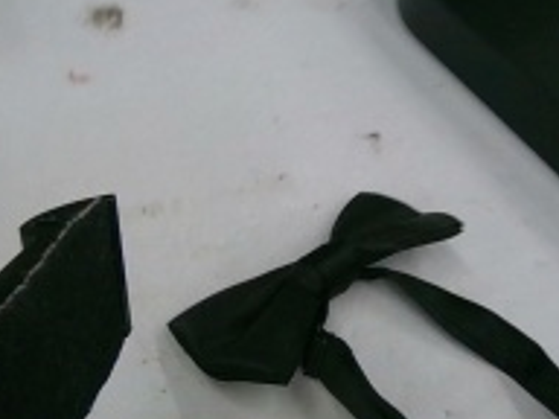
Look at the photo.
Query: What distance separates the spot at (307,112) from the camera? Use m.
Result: 0.285 m
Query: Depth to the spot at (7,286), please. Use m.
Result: 0.071 m
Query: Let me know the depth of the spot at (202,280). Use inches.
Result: 8.5 in
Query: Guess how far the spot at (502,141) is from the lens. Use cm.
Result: 27.9 cm
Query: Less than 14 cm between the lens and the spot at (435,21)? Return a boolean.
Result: false
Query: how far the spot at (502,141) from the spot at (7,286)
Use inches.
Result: 9.8 in
